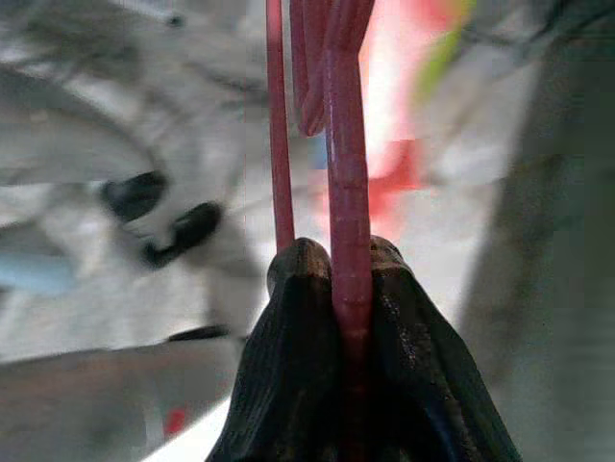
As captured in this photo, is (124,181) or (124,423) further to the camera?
(124,181)

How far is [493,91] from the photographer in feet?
2.938

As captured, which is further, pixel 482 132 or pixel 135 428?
pixel 482 132

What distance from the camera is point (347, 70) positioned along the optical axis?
7.2cm

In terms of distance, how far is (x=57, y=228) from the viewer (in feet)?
2.719

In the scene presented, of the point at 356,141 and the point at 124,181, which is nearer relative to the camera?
the point at 356,141

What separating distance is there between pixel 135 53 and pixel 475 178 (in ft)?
2.777

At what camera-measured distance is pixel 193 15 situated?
0.947 metres

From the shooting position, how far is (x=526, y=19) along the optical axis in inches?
36.98

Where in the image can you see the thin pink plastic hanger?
[347, 183]

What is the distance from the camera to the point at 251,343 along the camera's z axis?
6.5cm

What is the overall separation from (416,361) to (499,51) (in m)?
1.069

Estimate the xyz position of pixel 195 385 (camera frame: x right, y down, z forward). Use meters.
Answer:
(-0.089, 0.127, 0.309)

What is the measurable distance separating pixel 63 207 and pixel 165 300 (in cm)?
32.6

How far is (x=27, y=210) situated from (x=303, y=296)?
0.994 m

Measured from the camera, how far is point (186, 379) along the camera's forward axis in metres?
0.304

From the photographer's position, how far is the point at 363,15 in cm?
6.8

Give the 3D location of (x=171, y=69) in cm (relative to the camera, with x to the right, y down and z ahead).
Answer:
(-31.8, -37.3, 90.7)
